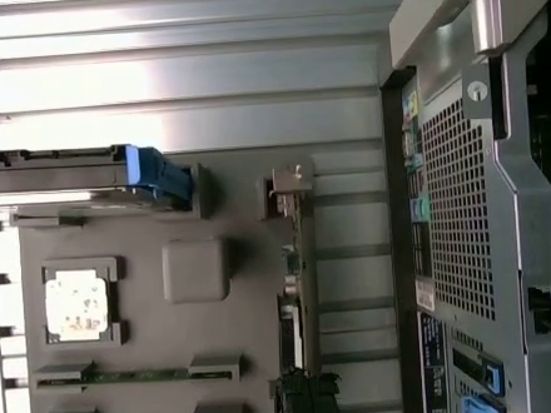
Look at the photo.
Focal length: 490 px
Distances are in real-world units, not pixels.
Query: dist pixel (505, 324) to pixel (187, 162)?
Result: 9.6 inches.
Query: Say which is nearer to the lens: pixel (520, 245) or pixel (415, 199).
Result: Pixel (520, 245).
Query: Of pixel (351, 197) and pixel (505, 324), which is a longer way from the camera?
Result: Pixel (351, 197).
Query: Which is at less depth: pixel (199, 227) or pixel (450, 60)?
Result: Pixel (450, 60).
Query: distance camera pixel (187, 162)
Result: 14.6 inches.
Query: What's the length of the vector from pixel (520, 245) to pixel (351, 197)?
Result: 7.0 inches.
